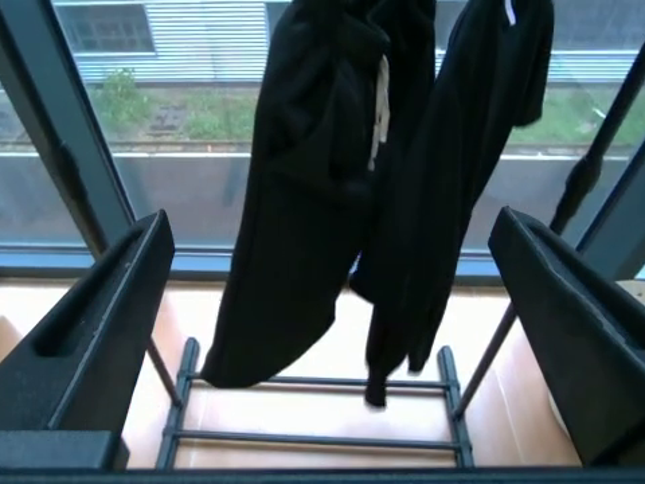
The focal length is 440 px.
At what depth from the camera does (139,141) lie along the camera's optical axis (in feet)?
3.583

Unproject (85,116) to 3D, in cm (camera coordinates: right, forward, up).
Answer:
(-47.4, 84.6, 25.2)

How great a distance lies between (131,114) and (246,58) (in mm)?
322

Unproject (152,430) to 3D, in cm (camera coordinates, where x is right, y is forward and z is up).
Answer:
(-46.9, 117.6, -52.0)

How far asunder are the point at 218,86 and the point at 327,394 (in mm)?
869

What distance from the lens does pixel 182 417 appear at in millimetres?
1190

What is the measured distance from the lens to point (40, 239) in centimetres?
151.2

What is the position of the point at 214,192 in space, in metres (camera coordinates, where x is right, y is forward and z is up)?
(-0.319, 1.268, 0.145)

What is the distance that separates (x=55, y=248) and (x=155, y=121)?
0.811 metres

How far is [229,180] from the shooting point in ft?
4.046

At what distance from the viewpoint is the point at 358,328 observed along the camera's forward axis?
1.398 metres

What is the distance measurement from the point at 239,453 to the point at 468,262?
0.934 m

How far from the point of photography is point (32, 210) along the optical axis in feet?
4.579

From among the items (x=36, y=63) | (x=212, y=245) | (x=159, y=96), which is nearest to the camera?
(x=36, y=63)

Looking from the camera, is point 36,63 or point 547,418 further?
point 547,418

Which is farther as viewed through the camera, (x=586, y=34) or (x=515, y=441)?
(x=515, y=441)

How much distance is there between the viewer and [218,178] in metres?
1.222

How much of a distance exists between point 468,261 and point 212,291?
88.1 cm

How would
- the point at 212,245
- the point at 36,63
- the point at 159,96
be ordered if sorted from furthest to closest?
the point at 212,245 > the point at 159,96 > the point at 36,63

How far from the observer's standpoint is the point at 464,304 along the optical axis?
1.481 meters

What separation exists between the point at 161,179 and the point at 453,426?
1.048 metres

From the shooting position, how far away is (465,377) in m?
1.291

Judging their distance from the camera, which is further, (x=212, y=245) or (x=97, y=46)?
(x=212, y=245)
